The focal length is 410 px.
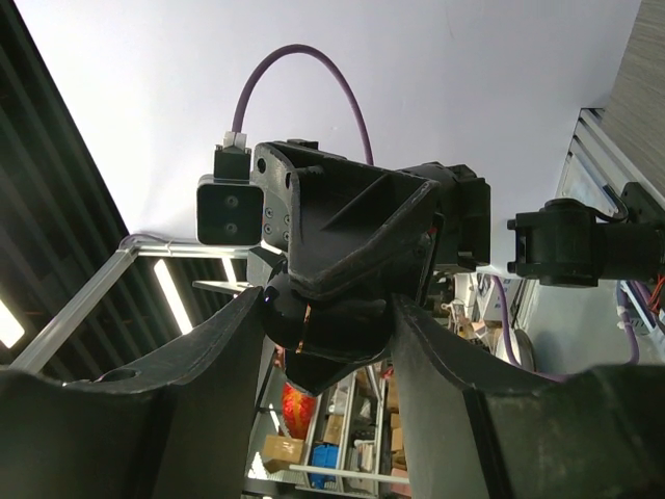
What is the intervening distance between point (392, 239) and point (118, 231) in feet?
8.736

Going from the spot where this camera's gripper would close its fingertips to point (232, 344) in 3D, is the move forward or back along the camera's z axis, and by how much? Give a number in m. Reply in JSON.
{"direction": "back", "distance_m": 0.052}

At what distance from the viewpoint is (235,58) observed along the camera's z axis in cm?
66.6

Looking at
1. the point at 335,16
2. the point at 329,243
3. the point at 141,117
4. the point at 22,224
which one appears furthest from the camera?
the point at 22,224

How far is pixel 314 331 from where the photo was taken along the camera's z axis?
126 millimetres

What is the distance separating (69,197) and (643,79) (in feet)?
7.857

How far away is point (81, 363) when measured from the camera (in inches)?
101.26

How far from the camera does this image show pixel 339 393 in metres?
4.096

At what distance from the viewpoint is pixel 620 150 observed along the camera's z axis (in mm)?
521

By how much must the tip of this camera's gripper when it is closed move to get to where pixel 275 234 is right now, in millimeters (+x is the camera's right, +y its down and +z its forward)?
(-31, -27, 90)

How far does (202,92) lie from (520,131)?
54.7 cm

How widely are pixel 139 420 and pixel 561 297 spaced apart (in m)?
0.769

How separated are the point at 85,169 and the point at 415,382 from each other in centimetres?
250.0

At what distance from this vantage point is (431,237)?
0.614 ft

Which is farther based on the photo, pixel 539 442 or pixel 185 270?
pixel 185 270

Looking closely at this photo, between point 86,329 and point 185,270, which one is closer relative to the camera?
point 86,329

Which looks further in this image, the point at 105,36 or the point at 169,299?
the point at 169,299

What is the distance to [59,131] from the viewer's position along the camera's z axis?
6.622 ft

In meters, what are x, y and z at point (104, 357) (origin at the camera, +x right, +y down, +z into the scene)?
(-1.580, 0.742, 2.775)

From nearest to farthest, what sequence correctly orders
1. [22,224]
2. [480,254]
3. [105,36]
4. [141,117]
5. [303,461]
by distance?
[480,254], [105,36], [141,117], [22,224], [303,461]

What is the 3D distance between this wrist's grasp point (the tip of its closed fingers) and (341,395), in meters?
4.199

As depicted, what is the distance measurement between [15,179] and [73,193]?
0.251 metres

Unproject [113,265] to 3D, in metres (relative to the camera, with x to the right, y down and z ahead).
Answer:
(-0.463, 0.035, 0.849)

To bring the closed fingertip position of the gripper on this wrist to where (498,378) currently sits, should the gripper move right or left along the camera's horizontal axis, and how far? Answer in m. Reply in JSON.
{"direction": "right", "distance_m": 0.029}

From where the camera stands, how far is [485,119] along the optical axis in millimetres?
669

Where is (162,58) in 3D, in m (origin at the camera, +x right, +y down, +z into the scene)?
(-0.290, -0.322, 0.682)

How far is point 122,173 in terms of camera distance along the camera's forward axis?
84.3 cm
